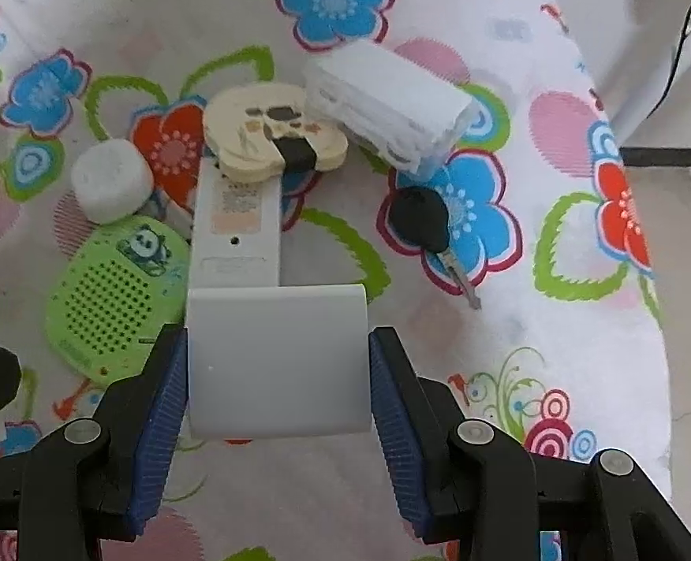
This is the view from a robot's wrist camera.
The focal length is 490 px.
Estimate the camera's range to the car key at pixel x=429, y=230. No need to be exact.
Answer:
0.25m.
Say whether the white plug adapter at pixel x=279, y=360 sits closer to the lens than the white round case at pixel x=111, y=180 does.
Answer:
Yes.
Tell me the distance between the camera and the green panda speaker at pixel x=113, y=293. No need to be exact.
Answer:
0.23m.
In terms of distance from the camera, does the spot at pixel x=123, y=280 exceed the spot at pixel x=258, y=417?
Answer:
Yes.
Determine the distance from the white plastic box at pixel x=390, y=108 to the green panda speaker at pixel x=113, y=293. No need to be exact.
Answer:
0.17m.
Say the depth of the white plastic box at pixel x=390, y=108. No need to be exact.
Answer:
0.23m.
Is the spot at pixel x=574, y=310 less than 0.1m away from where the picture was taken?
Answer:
No.
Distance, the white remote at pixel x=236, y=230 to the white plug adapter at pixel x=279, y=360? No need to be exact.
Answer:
0.13m.
